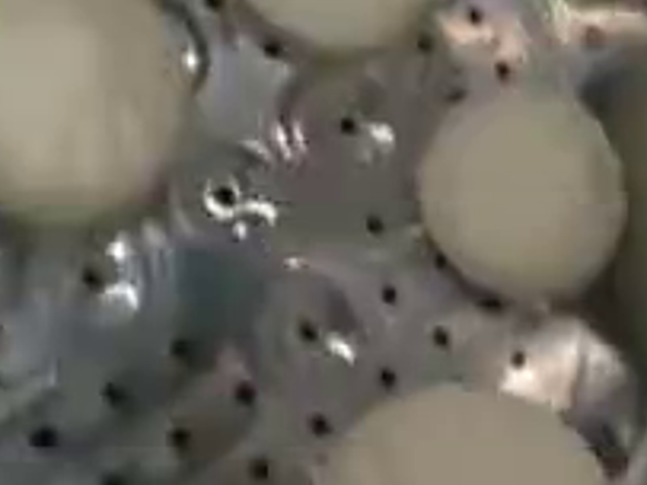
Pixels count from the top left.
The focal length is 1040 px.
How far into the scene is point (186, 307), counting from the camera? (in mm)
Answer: about 334 mm
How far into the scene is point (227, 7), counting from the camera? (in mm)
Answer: about 359 mm
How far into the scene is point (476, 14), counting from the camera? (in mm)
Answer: about 382 mm
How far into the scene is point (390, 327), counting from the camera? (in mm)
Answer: about 355 mm
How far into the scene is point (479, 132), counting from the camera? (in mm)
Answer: about 350 mm
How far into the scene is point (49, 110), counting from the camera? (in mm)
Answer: about 288 mm
